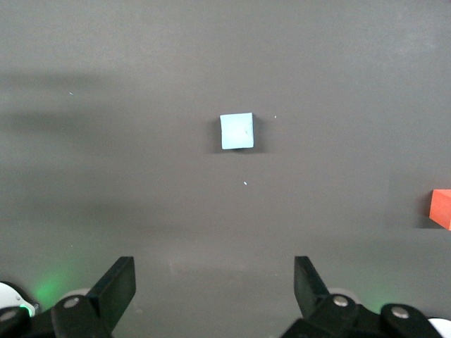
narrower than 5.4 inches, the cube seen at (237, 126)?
Yes

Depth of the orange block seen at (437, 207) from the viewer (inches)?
Somewhere near 20.9 inches.

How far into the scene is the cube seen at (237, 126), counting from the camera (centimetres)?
Maybe 49.8 centimetres.

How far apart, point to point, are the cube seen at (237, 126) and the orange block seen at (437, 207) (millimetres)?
Best guess: 426 millimetres.

